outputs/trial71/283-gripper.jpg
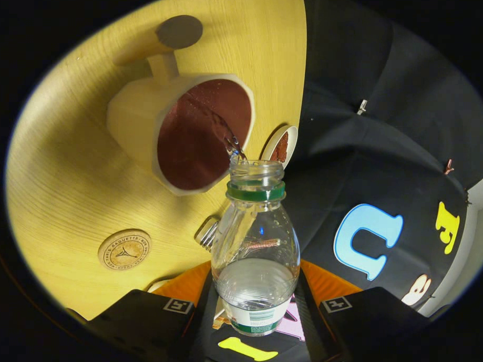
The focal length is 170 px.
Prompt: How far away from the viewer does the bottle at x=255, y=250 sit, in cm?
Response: 8.6

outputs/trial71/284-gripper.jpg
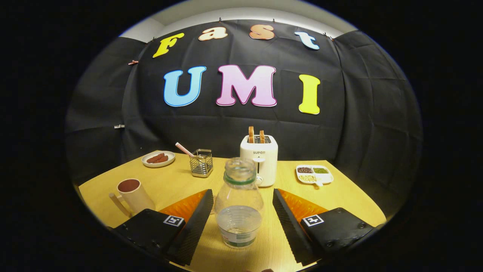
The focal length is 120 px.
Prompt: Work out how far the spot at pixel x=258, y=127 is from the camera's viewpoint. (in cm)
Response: 67.4

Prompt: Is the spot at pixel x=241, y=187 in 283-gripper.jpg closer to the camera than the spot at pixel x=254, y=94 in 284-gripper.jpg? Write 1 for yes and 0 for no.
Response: 1

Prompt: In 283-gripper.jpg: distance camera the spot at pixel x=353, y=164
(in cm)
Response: 66.1

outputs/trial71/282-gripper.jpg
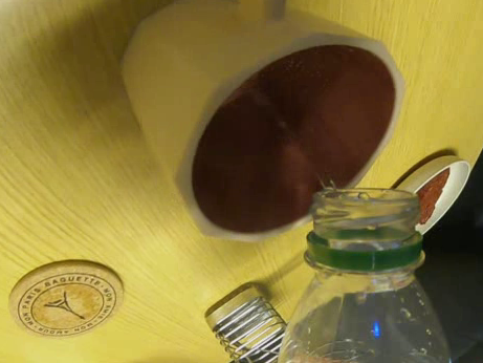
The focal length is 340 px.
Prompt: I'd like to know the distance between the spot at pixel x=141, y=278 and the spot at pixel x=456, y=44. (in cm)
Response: 37.5

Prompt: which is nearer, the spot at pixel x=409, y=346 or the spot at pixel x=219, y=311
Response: spot at pixel x=409, y=346

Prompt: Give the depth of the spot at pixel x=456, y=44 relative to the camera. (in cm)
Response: 26.5

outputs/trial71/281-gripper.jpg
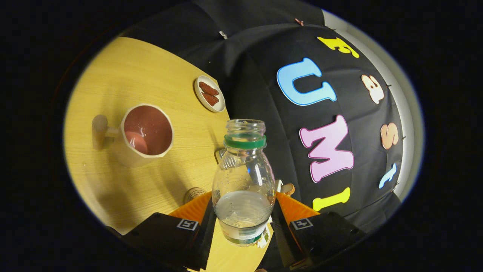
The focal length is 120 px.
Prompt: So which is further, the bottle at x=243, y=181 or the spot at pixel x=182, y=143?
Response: spot at pixel x=182, y=143

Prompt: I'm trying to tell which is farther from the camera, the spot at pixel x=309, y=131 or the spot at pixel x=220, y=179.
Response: spot at pixel x=309, y=131

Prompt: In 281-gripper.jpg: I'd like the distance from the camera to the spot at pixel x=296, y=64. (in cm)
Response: 53.6

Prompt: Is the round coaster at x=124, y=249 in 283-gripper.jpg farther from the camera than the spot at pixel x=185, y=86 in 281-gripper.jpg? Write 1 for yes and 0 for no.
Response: 0

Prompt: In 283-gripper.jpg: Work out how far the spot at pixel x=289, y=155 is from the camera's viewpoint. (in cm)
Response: 59.1

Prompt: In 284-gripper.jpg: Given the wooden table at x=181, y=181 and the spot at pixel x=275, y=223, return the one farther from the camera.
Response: wooden table at x=181, y=181

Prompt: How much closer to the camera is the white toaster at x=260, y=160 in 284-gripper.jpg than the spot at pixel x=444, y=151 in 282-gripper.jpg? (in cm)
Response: 7.2

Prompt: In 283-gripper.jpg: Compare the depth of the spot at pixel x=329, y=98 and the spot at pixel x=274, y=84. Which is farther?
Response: spot at pixel x=329, y=98

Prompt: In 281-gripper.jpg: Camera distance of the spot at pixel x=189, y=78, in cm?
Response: 43.8

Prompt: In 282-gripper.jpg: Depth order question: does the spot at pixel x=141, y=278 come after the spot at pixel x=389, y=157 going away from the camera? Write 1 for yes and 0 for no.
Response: 0

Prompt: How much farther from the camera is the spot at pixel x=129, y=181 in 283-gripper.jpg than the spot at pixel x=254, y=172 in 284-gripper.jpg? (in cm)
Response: 5.1

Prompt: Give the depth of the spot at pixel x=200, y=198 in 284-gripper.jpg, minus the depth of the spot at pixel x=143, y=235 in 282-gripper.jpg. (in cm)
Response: -13.5

